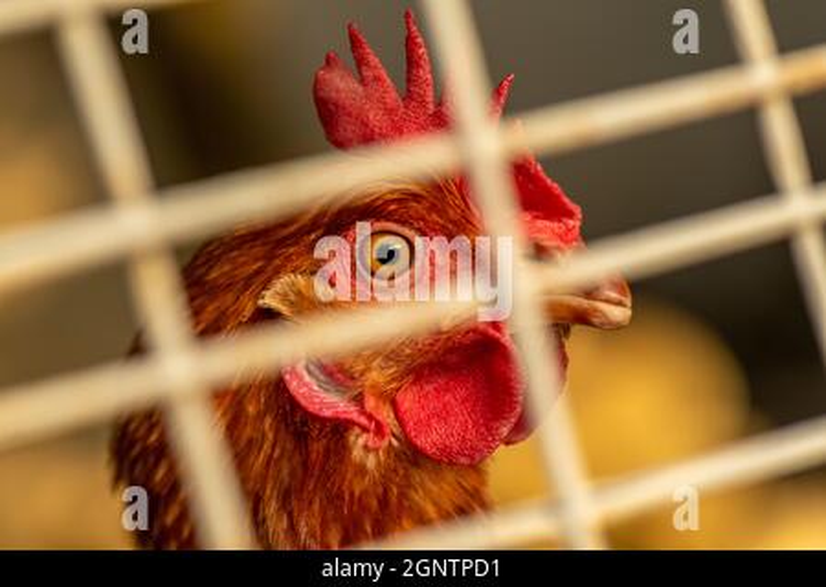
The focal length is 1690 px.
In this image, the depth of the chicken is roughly 13.3 inches.
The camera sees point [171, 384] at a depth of 9.5 inches.
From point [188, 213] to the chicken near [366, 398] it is 4.1 inches.
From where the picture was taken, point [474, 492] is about 14.0 inches away.
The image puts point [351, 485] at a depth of 13.3 inches.
